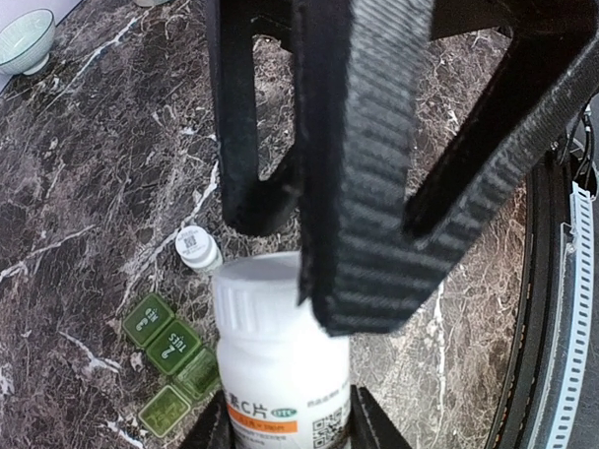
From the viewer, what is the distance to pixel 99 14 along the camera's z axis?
15.05 inches

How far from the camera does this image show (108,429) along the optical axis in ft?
0.725

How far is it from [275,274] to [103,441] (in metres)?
0.284

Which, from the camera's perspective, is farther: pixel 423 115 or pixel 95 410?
pixel 423 115

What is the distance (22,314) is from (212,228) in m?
0.215

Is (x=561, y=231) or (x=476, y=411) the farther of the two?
(x=561, y=231)

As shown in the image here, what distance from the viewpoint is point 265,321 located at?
0.063 m

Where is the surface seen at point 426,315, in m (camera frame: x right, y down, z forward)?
(0.113, 0.081, 0.281)

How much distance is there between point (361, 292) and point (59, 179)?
1.198 ft

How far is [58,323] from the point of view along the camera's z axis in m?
0.246

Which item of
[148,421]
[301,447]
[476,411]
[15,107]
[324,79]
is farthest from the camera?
[15,107]

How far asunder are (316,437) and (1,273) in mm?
362

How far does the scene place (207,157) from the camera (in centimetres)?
31.3

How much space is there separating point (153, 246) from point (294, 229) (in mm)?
126

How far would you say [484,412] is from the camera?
25.3cm

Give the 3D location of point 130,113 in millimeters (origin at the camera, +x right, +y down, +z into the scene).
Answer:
(-183, -121, 324)

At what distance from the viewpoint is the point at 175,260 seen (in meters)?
0.278

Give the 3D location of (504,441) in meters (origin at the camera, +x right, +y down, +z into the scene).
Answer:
(0.204, 0.212, 0.242)

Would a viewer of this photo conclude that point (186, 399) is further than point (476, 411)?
No

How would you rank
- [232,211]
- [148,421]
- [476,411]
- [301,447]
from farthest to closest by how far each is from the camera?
[476,411], [148,421], [232,211], [301,447]

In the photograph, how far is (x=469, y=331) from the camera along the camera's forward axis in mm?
279

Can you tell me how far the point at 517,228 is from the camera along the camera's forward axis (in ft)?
1.047

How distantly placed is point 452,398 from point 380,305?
0.289m
